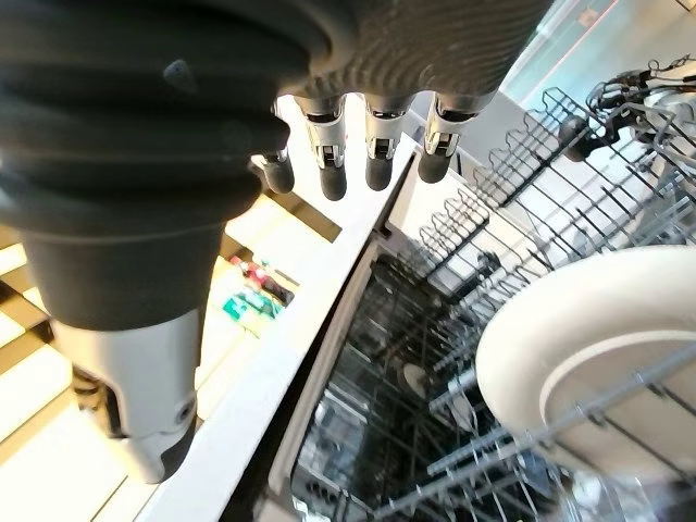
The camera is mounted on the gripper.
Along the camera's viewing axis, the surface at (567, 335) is 190 millimeters out.
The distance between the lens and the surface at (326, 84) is 86 millimeters.
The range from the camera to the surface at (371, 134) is 160 millimeters.
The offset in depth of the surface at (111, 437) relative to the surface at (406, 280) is -645 millimeters.
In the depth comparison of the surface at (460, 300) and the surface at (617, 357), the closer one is the surface at (617, 357).
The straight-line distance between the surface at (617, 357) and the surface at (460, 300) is 528 millimeters.
